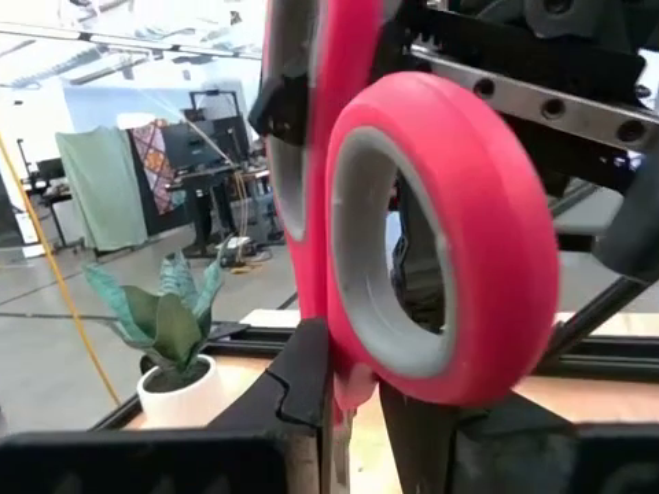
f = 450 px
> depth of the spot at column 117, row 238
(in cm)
476.9 centimeters
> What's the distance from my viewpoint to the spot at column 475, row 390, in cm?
5.5 centimeters
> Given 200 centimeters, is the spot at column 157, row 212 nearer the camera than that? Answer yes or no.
No
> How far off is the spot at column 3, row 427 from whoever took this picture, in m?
2.281 meters
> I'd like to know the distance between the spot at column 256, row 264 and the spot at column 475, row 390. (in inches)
170.8 inches
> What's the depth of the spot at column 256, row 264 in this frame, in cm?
432.8 centimeters
